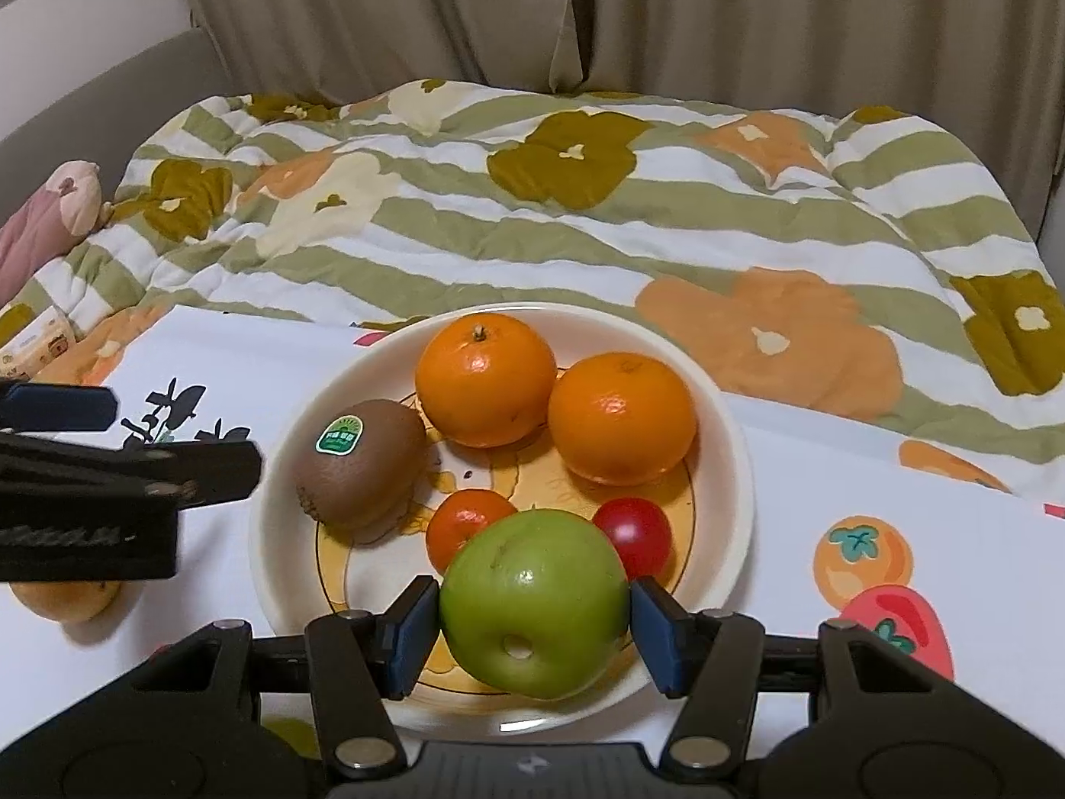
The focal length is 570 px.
If the green apple is nudged a bit to the left in the camera view, does the horizontal gap between it and the kiwi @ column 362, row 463 shrink?
(A) no
(B) yes
=> (B) yes
If the wrist rolled 180 degrees so the camera is upside down, would the kiwi show up to the left or right of the green apple?
(A) right
(B) left
=> (A) right
Where would you grab the bowl @ column 307, row 570, its right or left side, to pull it out toward the nearest side edge of the image?
(A) left
(B) right
=> (A) left
Using a heat-style depth colormap where near is light and far is dark, would the kiwi or the green apple be the darker patch? Select the kiwi or the green apple.
(A) the kiwi
(B) the green apple
=> (A) the kiwi
